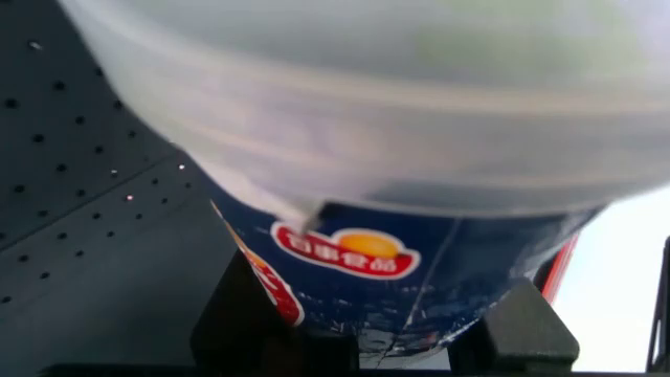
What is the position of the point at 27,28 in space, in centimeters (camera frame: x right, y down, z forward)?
(-16.6, -8.9, 18.3)

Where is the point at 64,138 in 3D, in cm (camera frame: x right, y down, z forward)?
(-17.7, -3.6, 22.2)

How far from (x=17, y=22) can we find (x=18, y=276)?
6.77 inches

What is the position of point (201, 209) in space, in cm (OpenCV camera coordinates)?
(-12.9, 1.6, 33.1)

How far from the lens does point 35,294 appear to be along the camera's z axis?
0.834ft

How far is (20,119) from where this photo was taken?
19.9 centimetres

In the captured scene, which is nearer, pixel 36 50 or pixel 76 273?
pixel 36 50

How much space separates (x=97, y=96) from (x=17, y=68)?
4.3cm

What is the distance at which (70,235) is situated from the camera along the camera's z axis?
10.12 inches

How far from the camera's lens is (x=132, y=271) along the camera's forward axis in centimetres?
29.2

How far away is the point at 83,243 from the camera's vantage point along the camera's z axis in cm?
26.8

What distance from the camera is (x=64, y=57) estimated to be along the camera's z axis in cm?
20.1

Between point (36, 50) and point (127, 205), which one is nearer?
point (36, 50)

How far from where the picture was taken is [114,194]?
0.883 ft

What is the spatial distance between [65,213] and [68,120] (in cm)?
7.2

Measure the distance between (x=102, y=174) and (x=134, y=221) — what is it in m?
0.055

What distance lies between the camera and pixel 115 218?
0.916 feet

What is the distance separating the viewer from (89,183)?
25.0 centimetres

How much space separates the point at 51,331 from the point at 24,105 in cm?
17.1

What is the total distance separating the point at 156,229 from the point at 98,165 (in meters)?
0.081
